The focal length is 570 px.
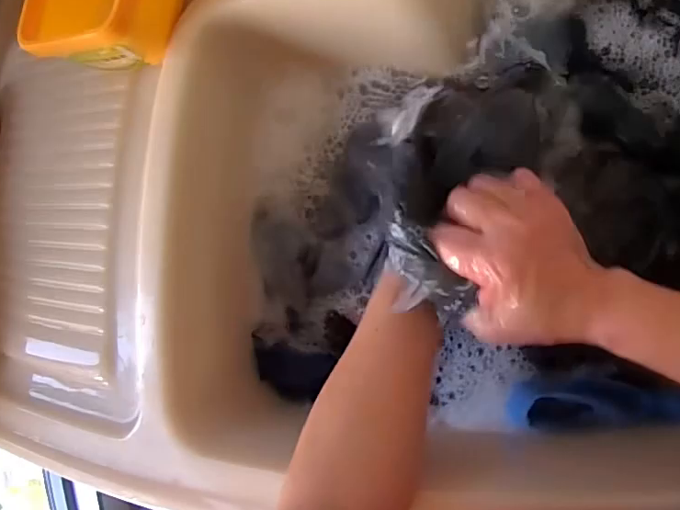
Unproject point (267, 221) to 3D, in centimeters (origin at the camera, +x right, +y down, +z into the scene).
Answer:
(-6.8, -3.0, 51.8)

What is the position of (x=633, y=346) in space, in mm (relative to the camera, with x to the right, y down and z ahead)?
(169, 56, 297)

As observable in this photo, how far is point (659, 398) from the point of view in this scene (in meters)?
0.396

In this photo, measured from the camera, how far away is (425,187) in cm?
34.3

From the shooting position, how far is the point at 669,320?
29.4cm

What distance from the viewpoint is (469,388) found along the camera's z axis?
45.4 cm

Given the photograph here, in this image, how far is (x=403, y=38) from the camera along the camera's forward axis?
46.1 centimetres

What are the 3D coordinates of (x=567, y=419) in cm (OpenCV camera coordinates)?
(17.6, 13.6, 41.7)

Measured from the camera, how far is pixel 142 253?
1.446 ft

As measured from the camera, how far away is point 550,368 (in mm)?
431

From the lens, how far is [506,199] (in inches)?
12.68

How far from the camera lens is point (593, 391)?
16.14 inches
